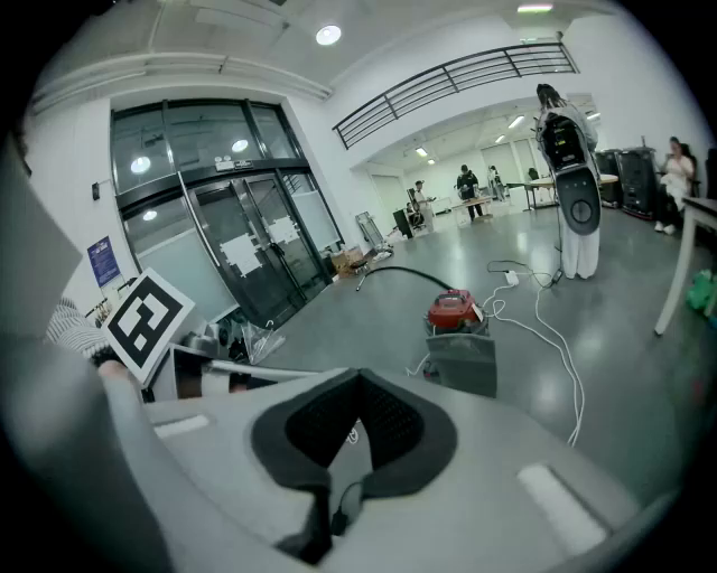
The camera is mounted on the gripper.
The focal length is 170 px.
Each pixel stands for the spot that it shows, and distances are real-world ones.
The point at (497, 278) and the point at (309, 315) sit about 2.4 metres from each other.
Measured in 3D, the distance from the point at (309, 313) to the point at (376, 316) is 1.2 metres.
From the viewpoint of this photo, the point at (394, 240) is 4.8 metres away.
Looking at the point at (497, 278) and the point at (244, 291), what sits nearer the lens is the point at (497, 278).
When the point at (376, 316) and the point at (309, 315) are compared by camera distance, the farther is the point at (309, 315).
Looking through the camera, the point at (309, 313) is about 2.4 metres away.
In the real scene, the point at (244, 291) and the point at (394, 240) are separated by 4.1 metres, point to point.
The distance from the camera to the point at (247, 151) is 2.3 metres.
